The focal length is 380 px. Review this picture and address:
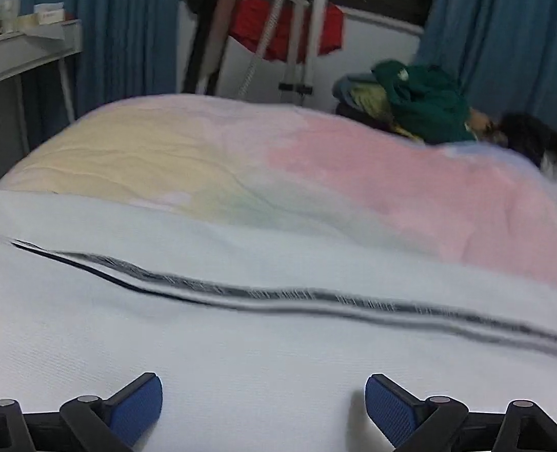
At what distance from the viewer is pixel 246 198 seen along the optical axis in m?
0.384

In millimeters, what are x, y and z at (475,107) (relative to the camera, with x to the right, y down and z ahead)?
(912, -584, 1595)

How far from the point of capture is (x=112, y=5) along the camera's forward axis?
4.805ft

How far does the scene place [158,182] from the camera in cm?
38.6

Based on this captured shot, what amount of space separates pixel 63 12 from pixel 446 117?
1635mm

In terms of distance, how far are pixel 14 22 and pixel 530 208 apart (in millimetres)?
1829

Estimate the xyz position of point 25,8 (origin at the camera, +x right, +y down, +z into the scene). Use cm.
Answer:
(-118.0, -112.1, 136.9)

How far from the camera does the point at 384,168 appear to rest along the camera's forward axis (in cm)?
49.5

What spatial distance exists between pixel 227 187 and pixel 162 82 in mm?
1485

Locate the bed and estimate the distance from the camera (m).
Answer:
[389, 177], 0.474 m

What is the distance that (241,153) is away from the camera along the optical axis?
17.99 inches

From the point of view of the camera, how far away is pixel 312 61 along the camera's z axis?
3.667 feet

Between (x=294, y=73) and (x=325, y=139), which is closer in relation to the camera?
(x=325, y=139)

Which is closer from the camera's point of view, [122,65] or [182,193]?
[182,193]

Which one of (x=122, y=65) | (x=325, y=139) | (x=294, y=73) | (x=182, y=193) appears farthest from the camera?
(x=122, y=65)

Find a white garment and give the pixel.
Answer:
(261, 340)

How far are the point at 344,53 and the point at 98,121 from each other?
139.4 centimetres

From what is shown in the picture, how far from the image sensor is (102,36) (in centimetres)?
152.1

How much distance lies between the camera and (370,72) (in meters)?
1.655
